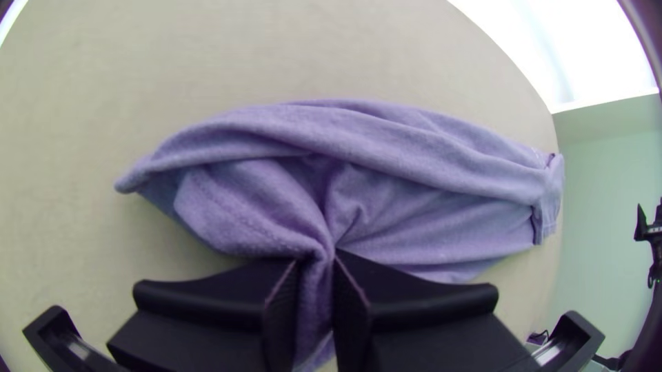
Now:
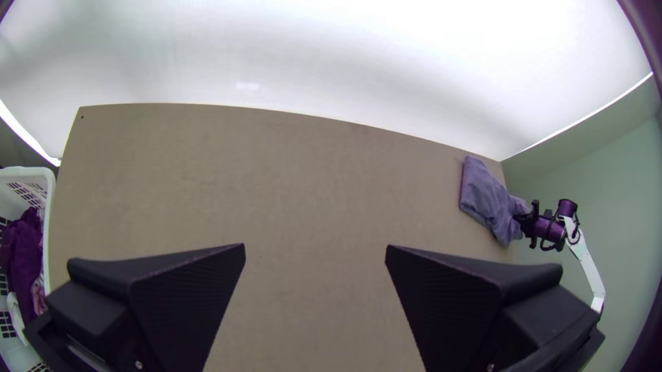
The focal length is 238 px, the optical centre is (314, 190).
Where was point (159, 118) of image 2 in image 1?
out of view
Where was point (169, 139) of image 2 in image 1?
out of view
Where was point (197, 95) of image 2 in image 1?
out of view
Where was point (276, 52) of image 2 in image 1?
out of view
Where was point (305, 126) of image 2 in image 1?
out of view
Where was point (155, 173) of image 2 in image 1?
out of view
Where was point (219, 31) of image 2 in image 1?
out of view
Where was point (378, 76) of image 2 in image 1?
out of view
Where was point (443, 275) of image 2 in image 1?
on the gripper
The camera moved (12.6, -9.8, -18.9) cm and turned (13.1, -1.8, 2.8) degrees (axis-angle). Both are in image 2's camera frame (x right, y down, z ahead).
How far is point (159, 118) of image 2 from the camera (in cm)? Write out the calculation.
Same point in image 1: out of view, so can't triangulate
Estimated depth ≈ 33.6 cm
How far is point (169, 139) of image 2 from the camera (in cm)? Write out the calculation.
Same point in image 1: out of view, so can't triangulate
Estimated depth ≈ 33.4 cm
